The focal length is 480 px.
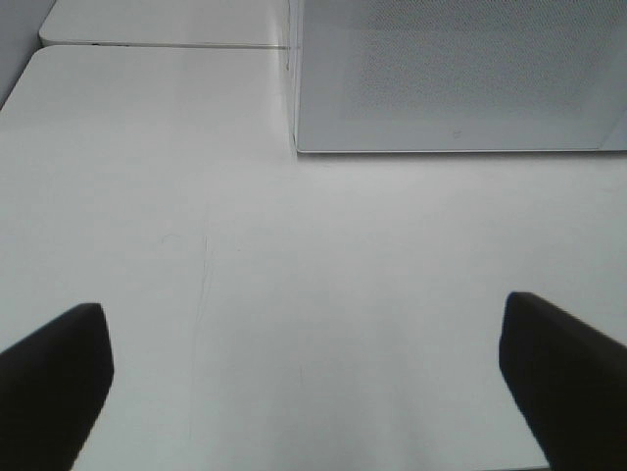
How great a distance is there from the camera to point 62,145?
0.527 metres

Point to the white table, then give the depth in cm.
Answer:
[293, 275], 42.7 cm

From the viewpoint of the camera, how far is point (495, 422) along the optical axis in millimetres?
349

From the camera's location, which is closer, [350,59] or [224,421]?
[224,421]

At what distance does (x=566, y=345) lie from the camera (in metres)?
0.095

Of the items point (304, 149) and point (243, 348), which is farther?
point (304, 149)

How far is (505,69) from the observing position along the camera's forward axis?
0.454 m

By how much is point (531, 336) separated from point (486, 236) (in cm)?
37.7

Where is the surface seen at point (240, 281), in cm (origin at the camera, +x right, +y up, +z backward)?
(-6.2, -5.8, -42.0)

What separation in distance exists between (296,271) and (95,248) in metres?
0.182

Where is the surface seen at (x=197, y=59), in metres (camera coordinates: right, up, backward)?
(-0.154, 0.209, -0.656)

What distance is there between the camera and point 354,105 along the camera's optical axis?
47.3 cm

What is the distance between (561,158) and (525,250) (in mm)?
155

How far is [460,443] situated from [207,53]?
0.558 meters

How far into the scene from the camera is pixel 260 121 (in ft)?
1.876

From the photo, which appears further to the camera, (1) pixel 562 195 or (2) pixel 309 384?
(1) pixel 562 195

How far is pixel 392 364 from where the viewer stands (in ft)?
1.230

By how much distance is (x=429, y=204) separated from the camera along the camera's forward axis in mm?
491
